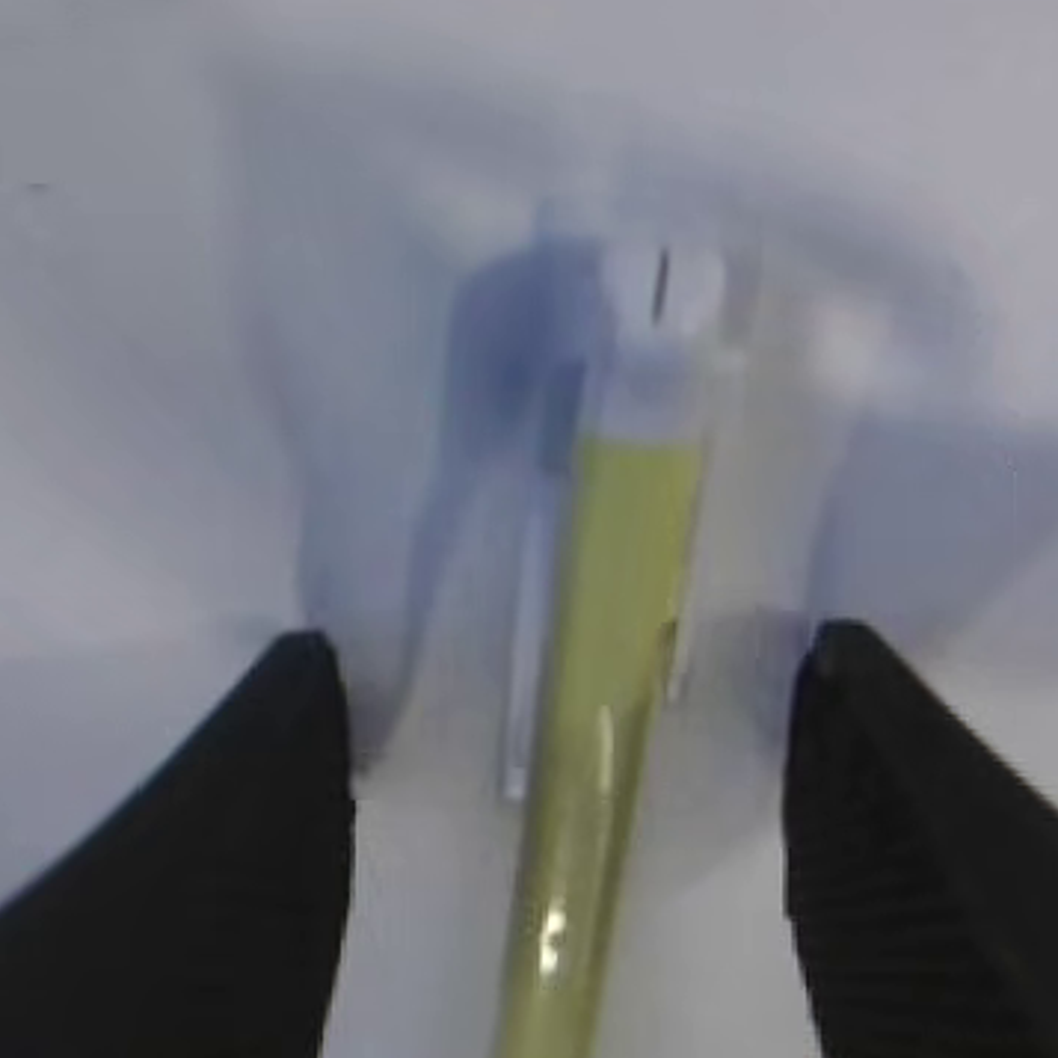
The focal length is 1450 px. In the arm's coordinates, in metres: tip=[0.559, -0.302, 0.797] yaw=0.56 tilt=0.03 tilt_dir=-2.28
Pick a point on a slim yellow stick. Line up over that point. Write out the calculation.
Slim yellow stick: at (611, 748)
Going straight down, the gripper lands at: (558, 670)
Error right in the image ≈ 0.005 m
Error up in the image ≈ -0.002 m
Image right, in the arm's axes = (cos(yaw), sin(yaw)) = (cos(0.56), sin(0.56)) = (0.847, 0.531)
Image up, in the arm's axes = (-sin(yaw), cos(yaw)) = (-0.531, 0.847)
Move = error right * image right + error up * image up = 0.005 * (0.847, 0.531) + (-0.002) * (-0.531, 0.847) = (0.005, 0.001) m
Target = tip + move = (0.559, -0.302) + (0.005, 0.001) = (0.564, -0.301) m
Distance to move = sqrt(0.005^2 + 0.001^2) = 0.005 m
Already lined up (within 0.02 m)? 0.005 < 0.02, so yes
